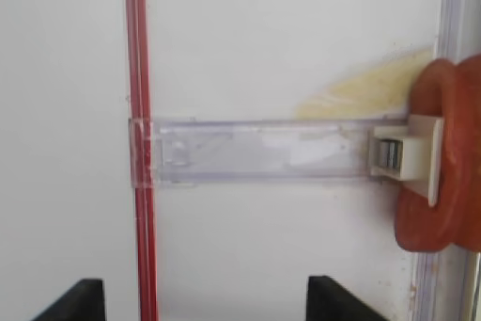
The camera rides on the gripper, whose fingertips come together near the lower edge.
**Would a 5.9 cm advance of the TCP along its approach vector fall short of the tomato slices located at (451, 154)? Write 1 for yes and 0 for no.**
1

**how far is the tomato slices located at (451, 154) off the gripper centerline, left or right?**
Estimate: 0.112 m right.

